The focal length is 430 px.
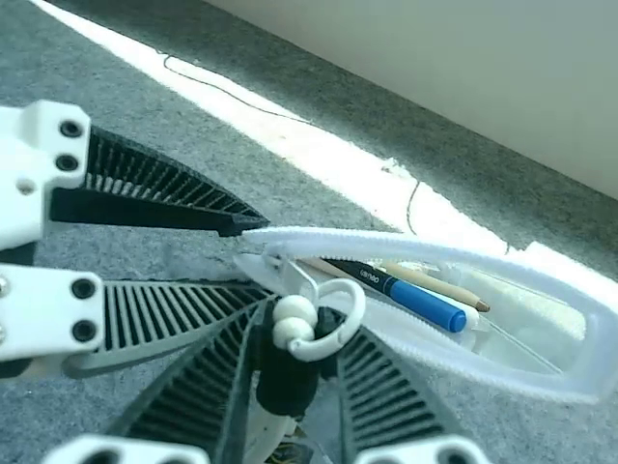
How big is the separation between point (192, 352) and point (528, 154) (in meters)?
0.464

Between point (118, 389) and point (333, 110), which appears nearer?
point (118, 389)

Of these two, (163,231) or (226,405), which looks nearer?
(226,405)

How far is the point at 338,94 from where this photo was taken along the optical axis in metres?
0.491

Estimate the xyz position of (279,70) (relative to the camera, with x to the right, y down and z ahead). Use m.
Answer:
(-0.047, -0.188, 0.504)

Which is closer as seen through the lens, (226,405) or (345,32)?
(226,405)

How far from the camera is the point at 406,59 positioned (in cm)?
48.2

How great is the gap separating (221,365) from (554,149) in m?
0.459

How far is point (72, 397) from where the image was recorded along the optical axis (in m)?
0.243

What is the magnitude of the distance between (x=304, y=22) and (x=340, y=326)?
19.32 inches

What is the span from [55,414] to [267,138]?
0.916 ft

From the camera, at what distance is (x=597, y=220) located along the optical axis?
16.59 inches

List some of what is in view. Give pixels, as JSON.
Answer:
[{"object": "zip ring", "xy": [357, 307]}, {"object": "pouch", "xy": [435, 253]}]

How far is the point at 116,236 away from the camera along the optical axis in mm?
317

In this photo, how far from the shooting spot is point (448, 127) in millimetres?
485

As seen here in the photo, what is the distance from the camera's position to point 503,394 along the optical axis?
28.7 centimetres

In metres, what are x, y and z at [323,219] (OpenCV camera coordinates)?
(0.002, -0.011, 0.362)

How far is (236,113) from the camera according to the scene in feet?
1.434
